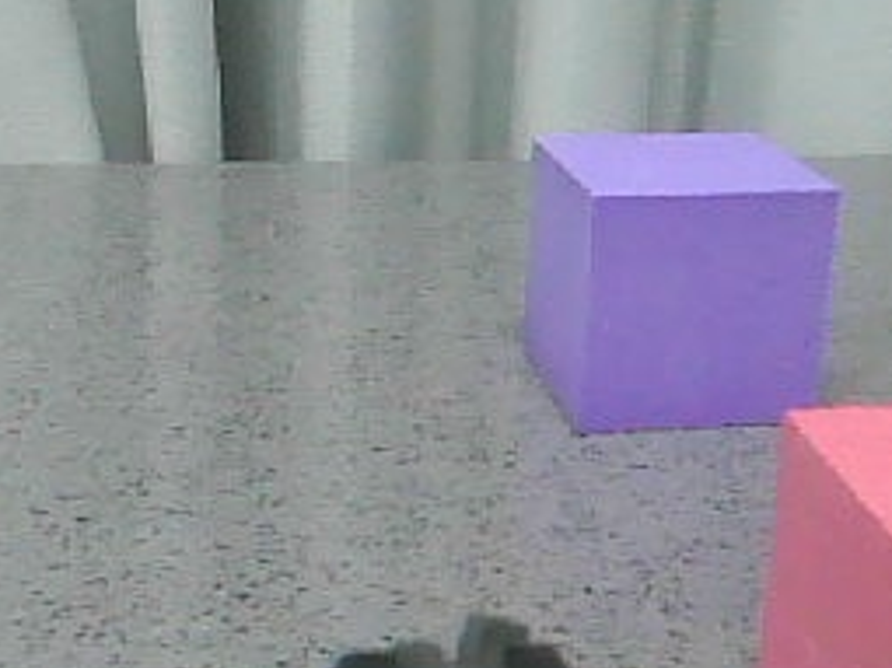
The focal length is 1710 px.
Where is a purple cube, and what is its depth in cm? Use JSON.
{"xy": [676, 267], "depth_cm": 40.0}
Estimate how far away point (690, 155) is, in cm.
43.1
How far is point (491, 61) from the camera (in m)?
0.685
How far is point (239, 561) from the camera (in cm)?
34.7
